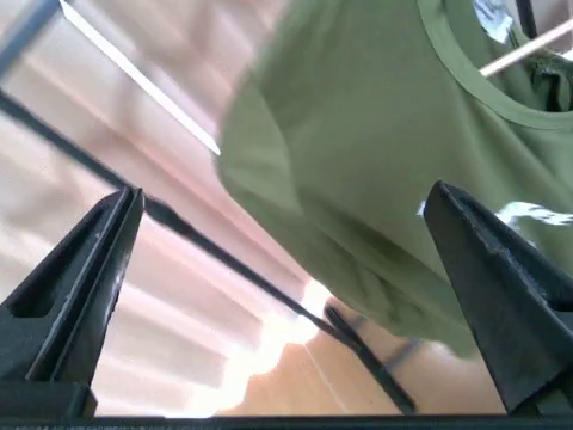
Tell me the distance between the camera and the spot at pixel (350, 73). [centimeters]
Approximately 25.8 cm
From this vantage point, how far off is the spot at pixel (238, 22), in centimeters?
Approximately 74.4 cm
Estimate the camera's range to the spot at pixel (361, 94). [centimeters]
Approximately 26.6 cm
ok so the spot at pixel (241, 45) and the spot at pixel (279, 167), which one is further away from the camera in this shot
The spot at pixel (241, 45)
For the spot at pixel (566, 77) and the spot at pixel (186, 100), which is farther from the camera?
The spot at pixel (186, 100)
